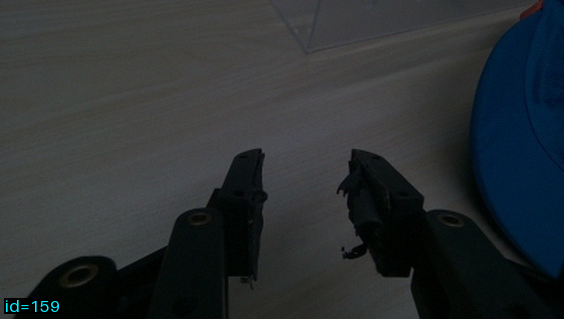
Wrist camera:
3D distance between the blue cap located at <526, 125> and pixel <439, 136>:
4.3 cm
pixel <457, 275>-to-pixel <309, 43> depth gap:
13.4 cm
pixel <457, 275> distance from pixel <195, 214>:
5.7 cm
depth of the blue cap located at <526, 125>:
15.8 cm
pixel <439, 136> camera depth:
17.2 cm
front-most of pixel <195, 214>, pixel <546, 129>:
Pixel <195, 214>
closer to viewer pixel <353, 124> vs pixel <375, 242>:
Pixel <375, 242>
